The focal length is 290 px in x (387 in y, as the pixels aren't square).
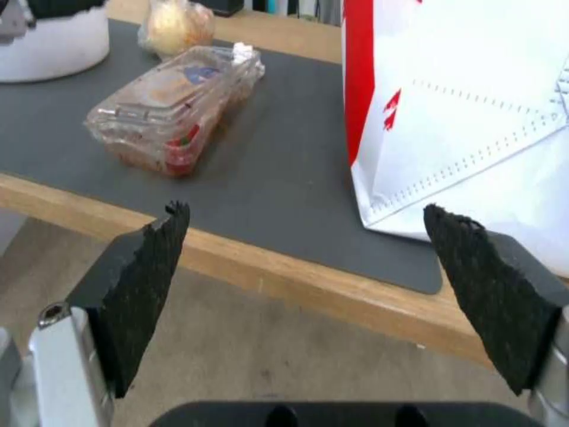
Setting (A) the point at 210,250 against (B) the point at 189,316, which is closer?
(A) the point at 210,250

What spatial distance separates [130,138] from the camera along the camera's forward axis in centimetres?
25.9

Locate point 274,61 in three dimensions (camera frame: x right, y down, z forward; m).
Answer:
(-0.020, -0.196, 0.492)

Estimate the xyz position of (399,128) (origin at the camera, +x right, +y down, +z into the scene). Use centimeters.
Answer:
(8.3, -4.7, 21.1)

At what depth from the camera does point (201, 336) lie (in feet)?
3.041

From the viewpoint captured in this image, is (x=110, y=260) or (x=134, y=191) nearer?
(x=110, y=260)

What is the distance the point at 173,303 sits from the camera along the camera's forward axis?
3.266 ft

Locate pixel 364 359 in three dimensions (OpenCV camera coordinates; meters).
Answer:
(0.257, 0.356, 0.941)

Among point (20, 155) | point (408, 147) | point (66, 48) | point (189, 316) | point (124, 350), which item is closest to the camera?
point (124, 350)

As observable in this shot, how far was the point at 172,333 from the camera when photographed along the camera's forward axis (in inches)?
36.33

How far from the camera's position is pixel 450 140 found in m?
0.200

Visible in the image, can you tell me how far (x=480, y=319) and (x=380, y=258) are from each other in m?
0.139

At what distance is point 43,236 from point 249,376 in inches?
39.15

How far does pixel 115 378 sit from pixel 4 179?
26.5cm

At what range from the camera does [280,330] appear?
0.972 metres

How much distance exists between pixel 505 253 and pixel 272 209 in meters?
0.188

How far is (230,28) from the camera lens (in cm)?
61.6

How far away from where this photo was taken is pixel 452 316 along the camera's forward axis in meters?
0.203

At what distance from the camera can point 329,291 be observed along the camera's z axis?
0.690 feet

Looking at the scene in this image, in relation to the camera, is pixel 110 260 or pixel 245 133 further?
pixel 245 133

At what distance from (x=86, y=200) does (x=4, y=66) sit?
22.9 centimetres

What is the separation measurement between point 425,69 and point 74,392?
0.705ft

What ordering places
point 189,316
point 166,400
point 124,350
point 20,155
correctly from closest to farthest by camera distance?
point 124,350 → point 20,155 → point 166,400 → point 189,316
